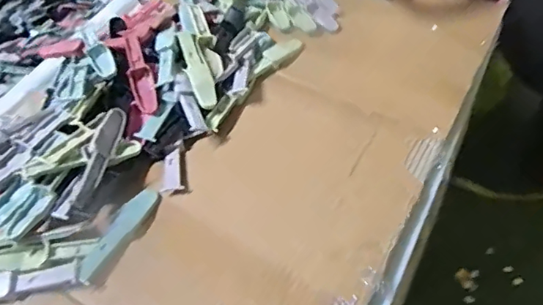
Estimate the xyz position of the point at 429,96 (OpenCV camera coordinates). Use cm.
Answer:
(17.9, -6.4, 57.2)

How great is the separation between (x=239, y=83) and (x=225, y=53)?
4.5 centimetres

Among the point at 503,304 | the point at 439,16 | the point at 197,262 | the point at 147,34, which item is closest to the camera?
the point at 197,262

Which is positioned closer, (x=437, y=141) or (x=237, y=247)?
(x=237, y=247)

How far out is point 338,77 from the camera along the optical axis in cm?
59.9

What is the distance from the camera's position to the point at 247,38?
1.998ft

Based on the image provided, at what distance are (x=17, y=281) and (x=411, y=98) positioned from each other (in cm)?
42.6

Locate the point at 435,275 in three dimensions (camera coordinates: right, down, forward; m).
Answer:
(0.286, 0.215, 0.885)

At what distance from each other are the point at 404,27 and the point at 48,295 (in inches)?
19.41

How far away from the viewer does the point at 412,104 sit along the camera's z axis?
0.568 m

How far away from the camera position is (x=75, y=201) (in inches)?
18.83

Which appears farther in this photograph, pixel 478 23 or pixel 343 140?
pixel 478 23

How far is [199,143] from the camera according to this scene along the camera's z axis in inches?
21.49

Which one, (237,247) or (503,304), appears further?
(503,304)

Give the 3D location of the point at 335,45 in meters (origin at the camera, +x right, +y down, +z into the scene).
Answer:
(0.080, -0.132, 0.630)

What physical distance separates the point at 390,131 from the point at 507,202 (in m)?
0.501

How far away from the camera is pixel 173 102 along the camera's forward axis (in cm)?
55.0

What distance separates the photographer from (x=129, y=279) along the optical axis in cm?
46.3

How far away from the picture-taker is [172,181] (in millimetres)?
509

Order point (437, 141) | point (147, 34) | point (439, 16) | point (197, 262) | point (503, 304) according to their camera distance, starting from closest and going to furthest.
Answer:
point (197, 262)
point (437, 141)
point (147, 34)
point (439, 16)
point (503, 304)

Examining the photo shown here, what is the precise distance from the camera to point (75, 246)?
18.74 inches

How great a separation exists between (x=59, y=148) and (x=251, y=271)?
216 millimetres

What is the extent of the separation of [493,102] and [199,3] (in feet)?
2.336
